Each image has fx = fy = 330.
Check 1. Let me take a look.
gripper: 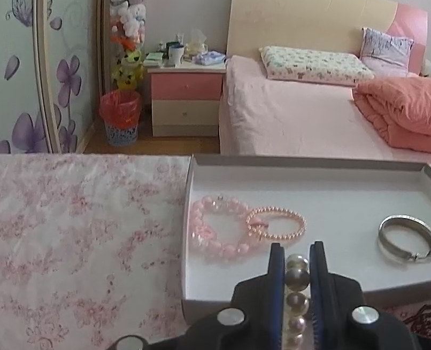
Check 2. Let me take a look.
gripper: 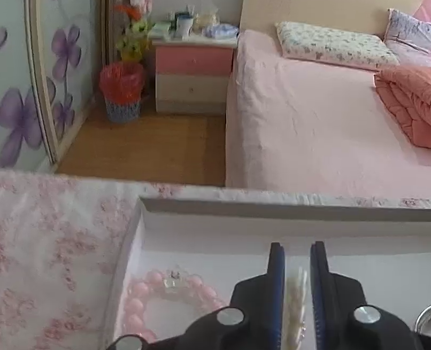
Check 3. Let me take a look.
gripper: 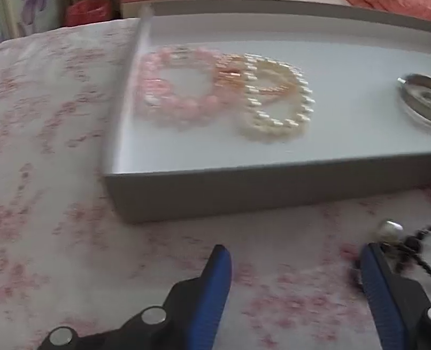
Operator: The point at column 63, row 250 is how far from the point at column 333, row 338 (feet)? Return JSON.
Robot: {"result_ft": 0.4}
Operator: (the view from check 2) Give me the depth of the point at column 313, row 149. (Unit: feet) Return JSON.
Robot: {"result_ft": 3.1}
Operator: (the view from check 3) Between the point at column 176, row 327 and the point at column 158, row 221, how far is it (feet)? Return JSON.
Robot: {"result_ft": 0.3}
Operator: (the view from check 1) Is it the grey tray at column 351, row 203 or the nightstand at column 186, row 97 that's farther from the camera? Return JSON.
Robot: {"result": "nightstand"}
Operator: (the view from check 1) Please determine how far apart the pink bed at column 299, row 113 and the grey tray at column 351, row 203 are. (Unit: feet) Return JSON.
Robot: {"result_ft": 3.6}
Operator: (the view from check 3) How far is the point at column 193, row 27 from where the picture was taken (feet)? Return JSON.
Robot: {"result_ft": 0.9}
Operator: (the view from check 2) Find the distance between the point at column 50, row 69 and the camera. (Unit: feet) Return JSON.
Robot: {"result_ft": 4.5}
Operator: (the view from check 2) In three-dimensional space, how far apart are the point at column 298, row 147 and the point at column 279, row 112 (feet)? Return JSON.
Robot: {"result_ft": 0.7}
